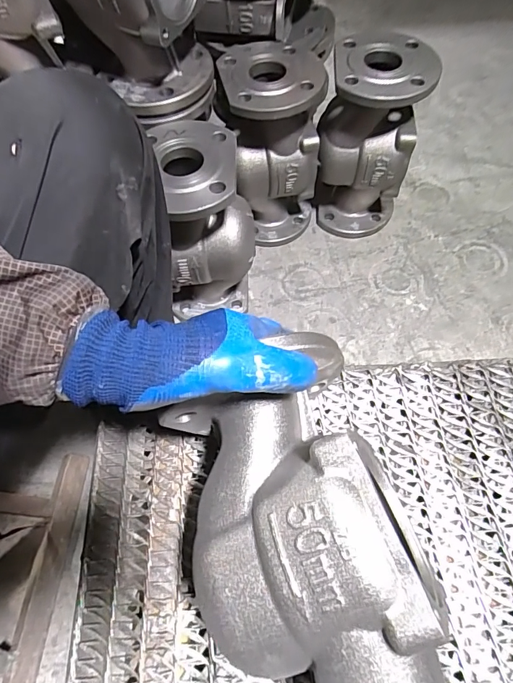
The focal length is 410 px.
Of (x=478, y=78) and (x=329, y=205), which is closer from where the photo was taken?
(x=329, y=205)

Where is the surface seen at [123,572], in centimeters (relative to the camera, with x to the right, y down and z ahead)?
(-11.8, 20.5, 36.6)

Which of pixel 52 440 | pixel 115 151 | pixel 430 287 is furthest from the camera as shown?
pixel 430 287

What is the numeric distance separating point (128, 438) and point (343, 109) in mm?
537

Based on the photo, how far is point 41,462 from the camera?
2.012 ft

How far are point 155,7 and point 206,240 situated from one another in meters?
0.245

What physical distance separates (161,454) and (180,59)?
50.3cm

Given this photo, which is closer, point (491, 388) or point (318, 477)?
point (318, 477)

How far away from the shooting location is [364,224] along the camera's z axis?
761 mm

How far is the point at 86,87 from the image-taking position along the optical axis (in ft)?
0.911

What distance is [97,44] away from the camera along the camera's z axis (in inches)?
20.06

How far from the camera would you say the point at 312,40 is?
624 millimetres

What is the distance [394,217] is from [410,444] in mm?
506

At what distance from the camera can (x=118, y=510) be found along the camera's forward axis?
0.390 metres

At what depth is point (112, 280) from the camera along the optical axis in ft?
1.067

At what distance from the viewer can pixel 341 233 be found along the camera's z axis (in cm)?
75.9

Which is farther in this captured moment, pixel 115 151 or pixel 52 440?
pixel 52 440

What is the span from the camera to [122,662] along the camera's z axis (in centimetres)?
33.7

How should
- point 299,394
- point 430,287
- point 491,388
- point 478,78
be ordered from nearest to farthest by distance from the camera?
point 299,394 < point 491,388 < point 430,287 < point 478,78

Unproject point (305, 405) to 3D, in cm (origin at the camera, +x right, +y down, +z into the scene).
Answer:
(3.9, 5.1, 32.7)

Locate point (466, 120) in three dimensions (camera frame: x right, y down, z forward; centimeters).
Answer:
(44.8, -47.1, 88.1)

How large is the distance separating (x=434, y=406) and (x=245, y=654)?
28.8 centimetres

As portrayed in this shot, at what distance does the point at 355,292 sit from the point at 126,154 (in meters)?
0.506
